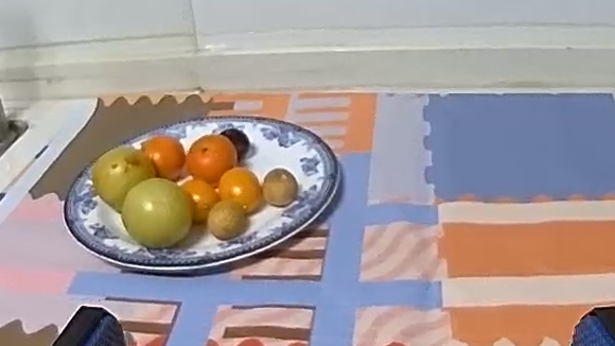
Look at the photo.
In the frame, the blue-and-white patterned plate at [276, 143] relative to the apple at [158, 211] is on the right.
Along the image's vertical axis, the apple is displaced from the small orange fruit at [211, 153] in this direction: down.
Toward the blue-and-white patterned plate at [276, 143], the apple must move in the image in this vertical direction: up.
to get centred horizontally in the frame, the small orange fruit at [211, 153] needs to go right.
